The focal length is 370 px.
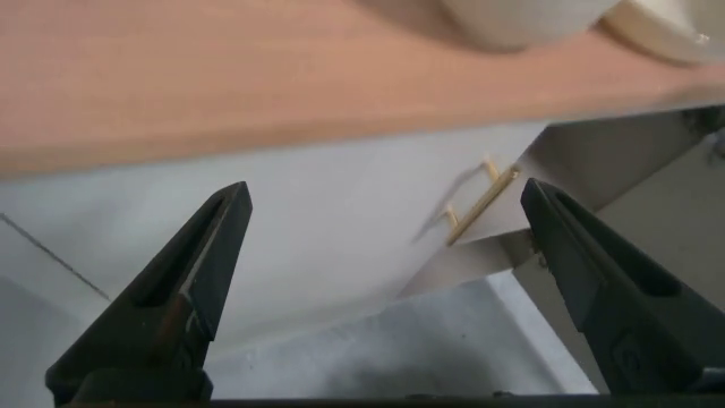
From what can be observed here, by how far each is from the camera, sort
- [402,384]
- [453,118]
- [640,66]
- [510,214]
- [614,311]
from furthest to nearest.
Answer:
[402,384], [510,214], [640,66], [453,118], [614,311]

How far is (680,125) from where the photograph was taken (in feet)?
1.908

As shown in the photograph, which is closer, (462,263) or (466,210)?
(466,210)

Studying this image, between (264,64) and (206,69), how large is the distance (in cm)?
3.3

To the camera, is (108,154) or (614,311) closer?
(614,311)

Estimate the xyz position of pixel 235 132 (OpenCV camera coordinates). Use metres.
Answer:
(-0.065, -0.039, 0.186)

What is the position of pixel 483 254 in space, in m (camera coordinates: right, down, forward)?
(0.319, 0.119, 0.975)

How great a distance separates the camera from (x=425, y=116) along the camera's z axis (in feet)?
0.740

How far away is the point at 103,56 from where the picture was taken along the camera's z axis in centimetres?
19.9

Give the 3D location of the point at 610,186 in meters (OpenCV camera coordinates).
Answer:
(0.485, -0.045, 0.717)

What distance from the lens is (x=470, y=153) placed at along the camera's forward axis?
0.295 meters

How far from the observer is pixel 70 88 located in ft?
0.594

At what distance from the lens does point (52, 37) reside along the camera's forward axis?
7.83 inches

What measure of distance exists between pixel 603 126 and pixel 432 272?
480 mm

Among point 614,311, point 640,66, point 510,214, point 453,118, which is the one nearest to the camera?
point 614,311

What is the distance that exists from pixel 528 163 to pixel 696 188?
0.273 m

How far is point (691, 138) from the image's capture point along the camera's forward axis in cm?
56.9

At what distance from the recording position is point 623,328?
0.085 metres

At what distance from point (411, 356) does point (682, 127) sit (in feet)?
2.383

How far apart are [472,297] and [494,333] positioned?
0.111 m

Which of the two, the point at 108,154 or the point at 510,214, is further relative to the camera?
the point at 510,214

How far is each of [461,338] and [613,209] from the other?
0.496 metres

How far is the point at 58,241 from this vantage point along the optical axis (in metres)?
0.217
